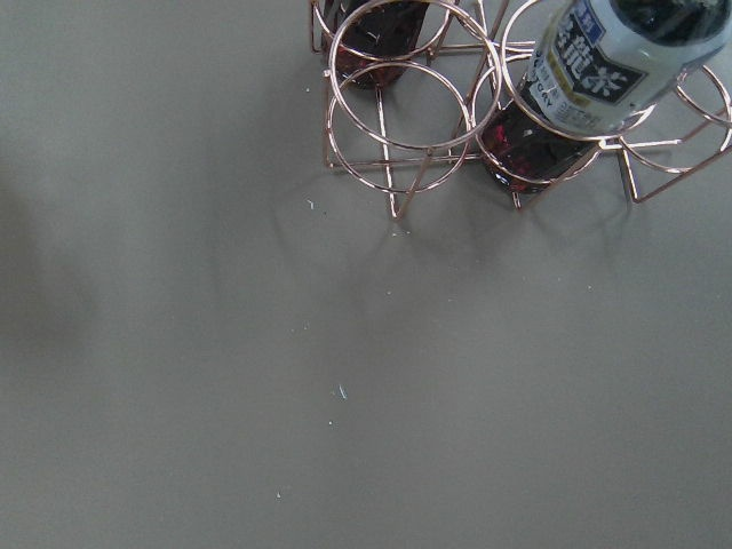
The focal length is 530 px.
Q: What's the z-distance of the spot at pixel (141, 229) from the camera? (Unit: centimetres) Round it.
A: Its depth is about 35 centimeters.
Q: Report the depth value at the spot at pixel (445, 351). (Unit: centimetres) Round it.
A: I'd say 36 centimeters.
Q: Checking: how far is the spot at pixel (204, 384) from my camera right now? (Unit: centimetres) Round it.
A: It's about 34 centimeters away.
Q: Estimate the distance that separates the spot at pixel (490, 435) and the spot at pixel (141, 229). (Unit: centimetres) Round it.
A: About 27 centimeters apart.
